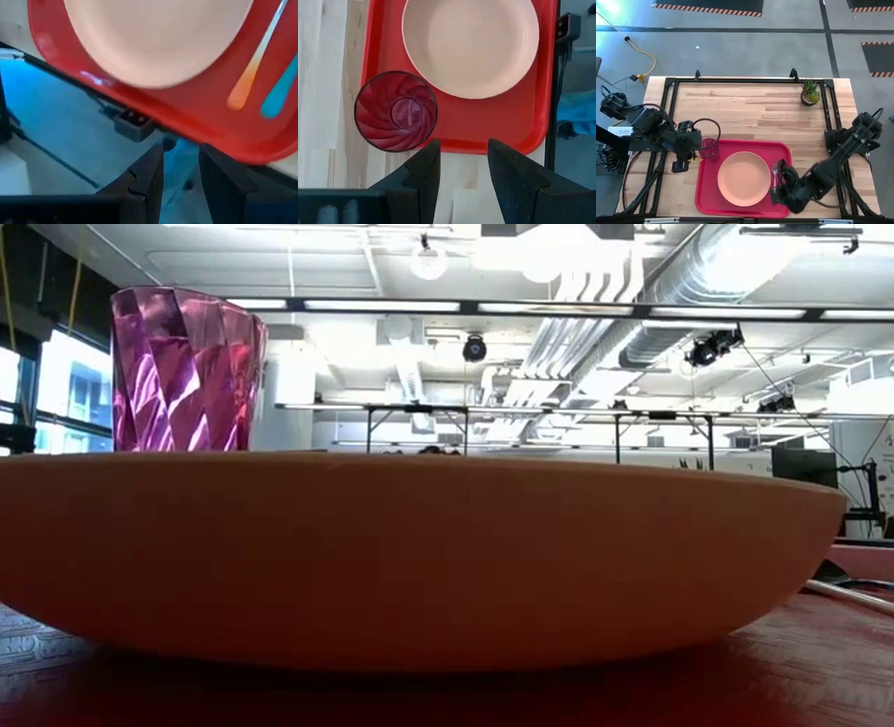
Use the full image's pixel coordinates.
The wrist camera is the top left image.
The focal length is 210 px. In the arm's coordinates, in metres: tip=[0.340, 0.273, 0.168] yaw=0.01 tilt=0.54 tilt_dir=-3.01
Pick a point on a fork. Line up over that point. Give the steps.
Fork: at (246, 86)
Where the gripper would land: (247, 81)
Offset right in the image ~ -0.001 m
Offset up in the image ~ -0.007 m
Image right, in the arm's axes = (cos(yaw), sin(yaw)) = (cos(0.01), sin(0.01)) = (1.000, 0.010)
Image up, in the arm's axes = (-sin(yaw), cos(yaw)) = (-0.010, 1.000)
Move = offset right * image right + offset up * image up = -0.001 * (1.000, 0.010) + (-0.007) * (-0.010, 1.000) = (-0.001, -0.007) m
Target = tip + move = (0.340, 0.273) + (-0.001, -0.007) = (0.339, 0.266) m
Length of the move = sqrt((-0.001)**2 + (-0.007)**2) = 0.007 m
Lined up before moving (within 0.02 m)? 0.007 < 0.02, so yes
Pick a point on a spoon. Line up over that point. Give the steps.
Spoon: at (291, 70)
Where the gripper would land: (247, 81)
Offset right in the image ~ 0.041 m
Offset up in the image ~ 0.017 m
Image right, in the arm's axes = (cos(yaw), sin(yaw)) = (cos(0.01), sin(0.01)) = (1.000, 0.010)
Image up, in the arm's axes = (-sin(yaw), cos(yaw)) = (-0.010, 1.000)
Move = offset right * image right + offset up * image up = 0.041 * (1.000, 0.010) + 0.017 * (-0.010, 1.000) = (0.041, 0.017) m
Target = tip + move = (0.340, 0.273) + (0.041, 0.017) = (0.381, 0.290) m
Length of the move = sqrt(0.041**2 + 0.017**2) = 0.044 m
Lined up before moving (within 0.02 m)? 0.044 >= 0.02, so no
